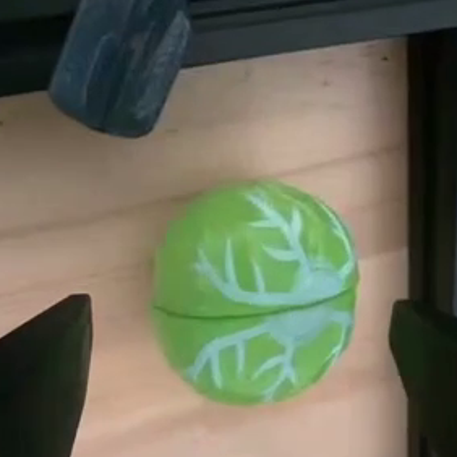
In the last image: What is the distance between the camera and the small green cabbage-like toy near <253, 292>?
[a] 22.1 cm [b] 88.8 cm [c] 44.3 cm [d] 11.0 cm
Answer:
[d]
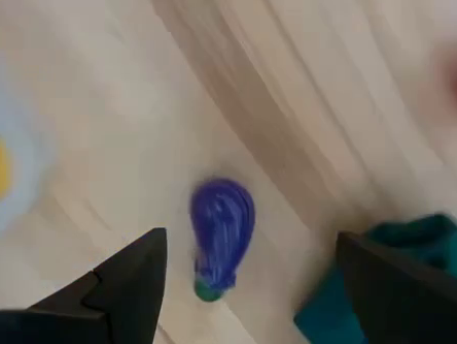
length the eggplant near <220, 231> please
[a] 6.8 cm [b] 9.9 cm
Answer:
[a]
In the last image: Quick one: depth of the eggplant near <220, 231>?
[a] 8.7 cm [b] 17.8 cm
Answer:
[b]
